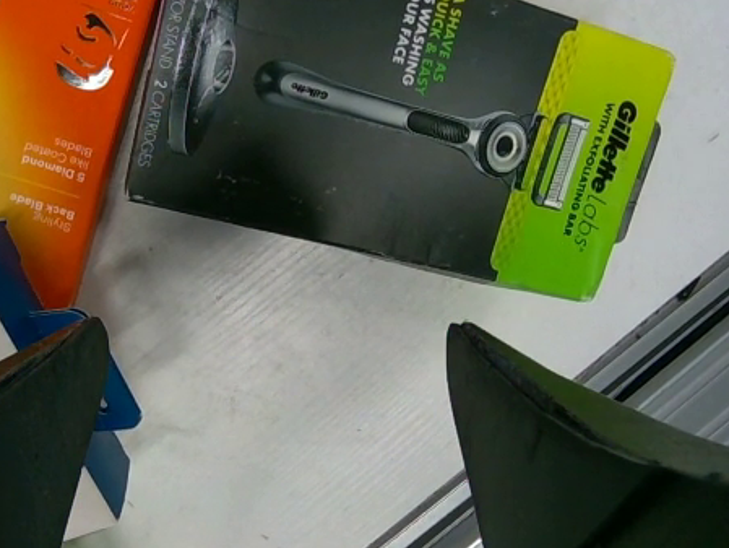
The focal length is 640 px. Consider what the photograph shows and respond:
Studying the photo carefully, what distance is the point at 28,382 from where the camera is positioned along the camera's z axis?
10.1 centimetres

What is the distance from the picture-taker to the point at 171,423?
277 mm

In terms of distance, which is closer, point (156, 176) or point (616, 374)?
point (156, 176)

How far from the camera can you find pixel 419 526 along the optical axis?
13.06 inches

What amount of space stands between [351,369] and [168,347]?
0.084m

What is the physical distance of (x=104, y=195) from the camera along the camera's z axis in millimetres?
245

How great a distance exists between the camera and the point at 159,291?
0.856 ft

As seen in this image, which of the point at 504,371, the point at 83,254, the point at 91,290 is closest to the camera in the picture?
the point at 504,371

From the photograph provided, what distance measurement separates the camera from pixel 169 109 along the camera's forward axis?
19.3cm

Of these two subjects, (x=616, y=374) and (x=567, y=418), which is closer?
(x=567, y=418)

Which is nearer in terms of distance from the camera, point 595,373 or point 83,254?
point 83,254

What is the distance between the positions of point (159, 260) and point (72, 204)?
0.048 metres

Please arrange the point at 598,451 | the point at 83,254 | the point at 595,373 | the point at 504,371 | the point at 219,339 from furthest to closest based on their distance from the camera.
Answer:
the point at 595,373 > the point at 219,339 > the point at 83,254 > the point at 504,371 > the point at 598,451

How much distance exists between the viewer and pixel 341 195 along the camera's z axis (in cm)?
21.7

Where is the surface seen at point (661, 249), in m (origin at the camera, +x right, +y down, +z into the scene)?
(0.145, -0.012, 0.328)

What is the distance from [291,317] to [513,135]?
0.393 ft

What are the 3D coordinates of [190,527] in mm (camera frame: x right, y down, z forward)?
(-81, 118, 292)

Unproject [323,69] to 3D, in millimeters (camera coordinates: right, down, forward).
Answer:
(-13, -66, 204)

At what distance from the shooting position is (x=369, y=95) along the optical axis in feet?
0.692

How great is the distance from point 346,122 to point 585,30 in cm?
9.1

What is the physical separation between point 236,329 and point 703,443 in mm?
213

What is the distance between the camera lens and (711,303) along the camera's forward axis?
361mm

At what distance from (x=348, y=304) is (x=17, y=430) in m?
0.196
